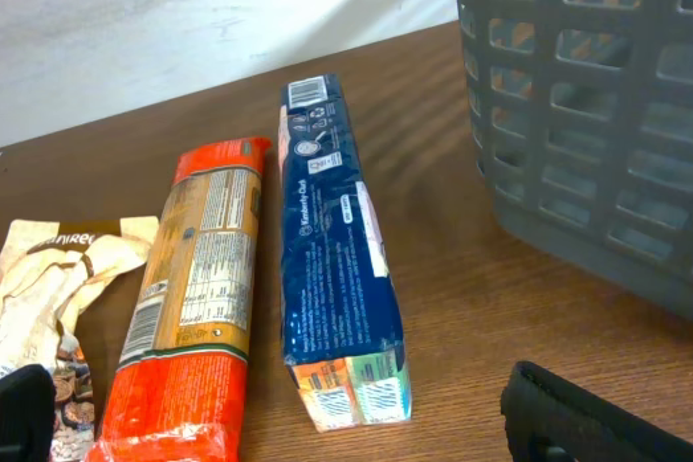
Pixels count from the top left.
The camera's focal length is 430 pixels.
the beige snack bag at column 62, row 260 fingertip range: 0.311 m
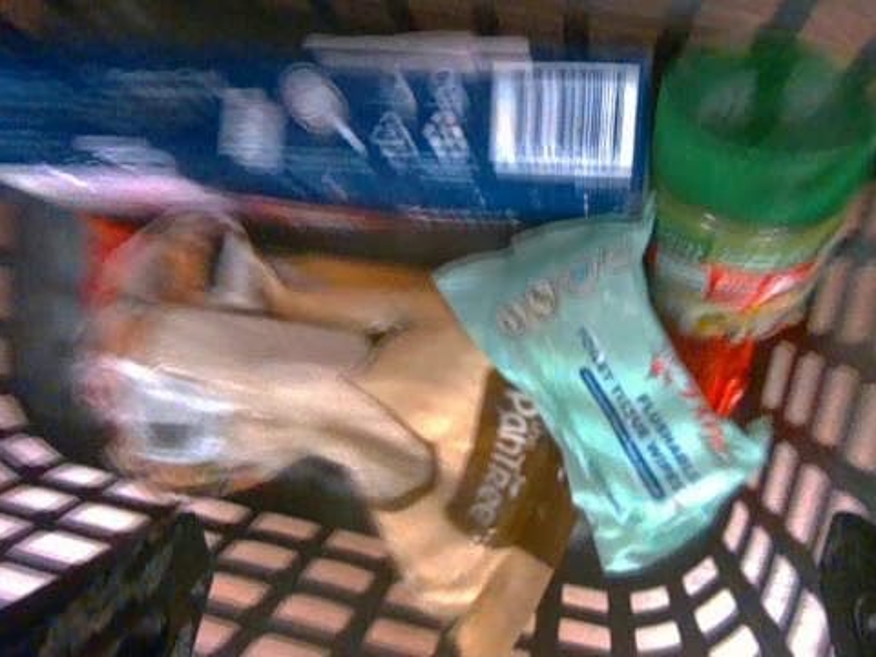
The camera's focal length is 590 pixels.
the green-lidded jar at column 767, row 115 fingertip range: 0.149 m
